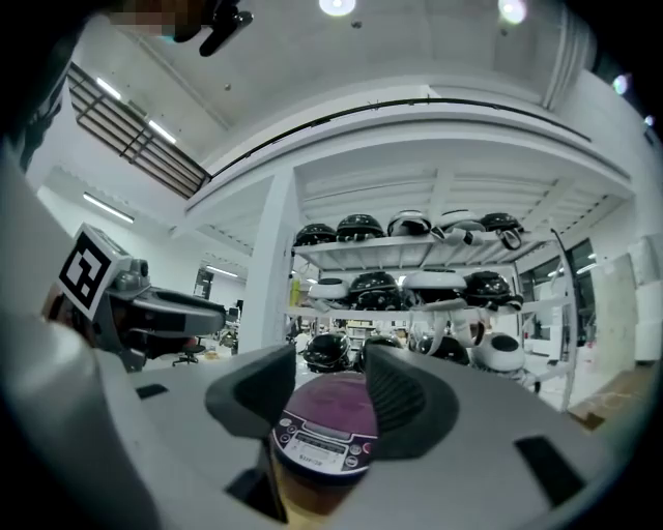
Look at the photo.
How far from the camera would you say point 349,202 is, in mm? 2055 mm
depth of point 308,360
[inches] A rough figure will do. 38 in
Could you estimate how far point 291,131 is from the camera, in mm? 1958 mm
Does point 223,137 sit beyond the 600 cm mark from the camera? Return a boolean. false
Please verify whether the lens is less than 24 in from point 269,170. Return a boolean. false
